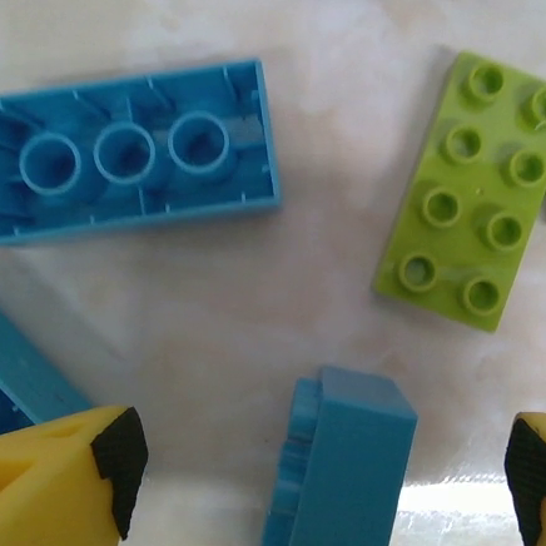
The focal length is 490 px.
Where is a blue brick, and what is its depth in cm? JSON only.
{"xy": [100, 172], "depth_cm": 11.3}
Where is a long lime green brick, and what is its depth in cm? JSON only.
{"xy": [496, 134], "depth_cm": 12.0}
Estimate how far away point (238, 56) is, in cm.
12.8
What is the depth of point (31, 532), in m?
0.061
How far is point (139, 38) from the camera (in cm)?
12.8
